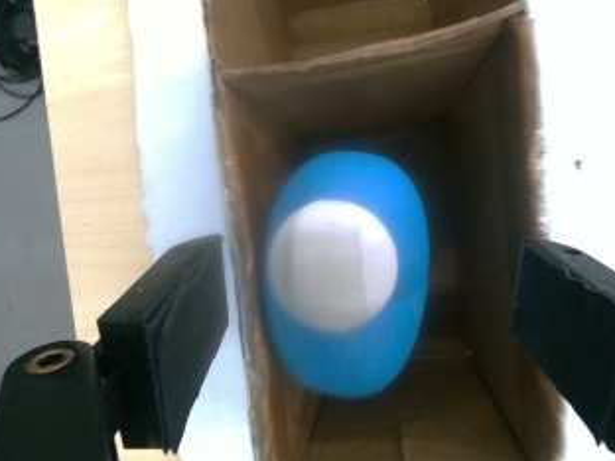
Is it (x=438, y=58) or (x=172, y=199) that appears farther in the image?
(x=172, y=199)

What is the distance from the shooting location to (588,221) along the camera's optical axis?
0.271m

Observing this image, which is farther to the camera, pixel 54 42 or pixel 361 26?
pixel 54 42

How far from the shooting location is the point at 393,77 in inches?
6.32

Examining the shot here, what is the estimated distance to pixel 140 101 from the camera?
33.4 centimetres

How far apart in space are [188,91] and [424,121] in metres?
0.178

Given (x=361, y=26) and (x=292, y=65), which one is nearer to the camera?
(x=292, y=65)

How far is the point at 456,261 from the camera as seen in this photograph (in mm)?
272

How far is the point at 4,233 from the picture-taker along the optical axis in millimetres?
1091

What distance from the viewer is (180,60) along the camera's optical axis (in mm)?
326

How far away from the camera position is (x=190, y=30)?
324 mm

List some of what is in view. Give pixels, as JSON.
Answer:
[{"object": "blue bottle", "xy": [347, 266]}]

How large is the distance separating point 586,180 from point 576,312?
0.789ft

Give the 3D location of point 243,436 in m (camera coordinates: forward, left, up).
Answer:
(0.321, 0.048, -0.154)

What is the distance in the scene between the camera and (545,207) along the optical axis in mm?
126

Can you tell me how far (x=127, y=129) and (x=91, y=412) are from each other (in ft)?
1.069

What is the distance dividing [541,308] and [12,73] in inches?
51.53

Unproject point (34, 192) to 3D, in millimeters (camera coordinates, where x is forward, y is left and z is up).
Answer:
(1071, 665, 94)
